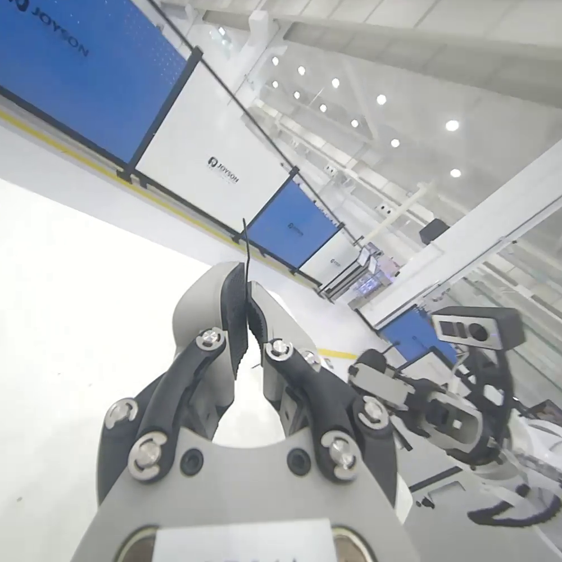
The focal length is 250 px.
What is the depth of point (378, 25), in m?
3.67
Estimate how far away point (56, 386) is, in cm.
22.4
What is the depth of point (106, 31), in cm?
150.0
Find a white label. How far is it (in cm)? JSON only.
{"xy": [293, 540], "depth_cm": 4.9}
